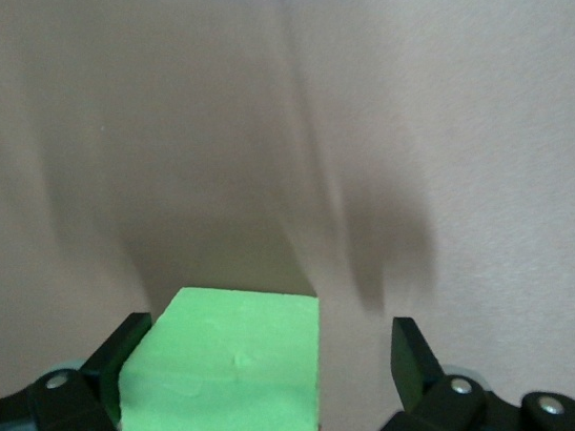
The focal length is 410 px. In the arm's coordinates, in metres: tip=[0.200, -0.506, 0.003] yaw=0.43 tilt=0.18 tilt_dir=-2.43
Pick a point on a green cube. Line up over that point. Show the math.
Green cube: pixel (222, 356)
Going straight down, the gripper lands at: (273, 337)
Error right in the image ≈ -0.006 m
Error up in the image ≈ 0.013 m (as if seen from straight overhead; perspective puts the point's pixel below the landing spot)
Image right, in the arm's axes = (cos(yaw), sin(yaw)) = (cos(0.43), sin(0.43)) = (0.909, 0.417)
Image up, in the arm's axes = (-sin(yaw), cos(yaw)) = (-0.417, 0.909)
Move = error right · image right + error up · image up = -0.006 · (0.909, 0.417) + 0.013 · (-0.417, 0.909) = (-0.011, 0.009) m
New position = tip + move = (0.200, -0.506) + (-0.011, 0.009) = (0.189, -0.497) m
Distance to move = √((-0.011)² + 0.009²) = 0.014 m
Lined up already (within 0.02 m)? 0.014 < 0.02, so yes
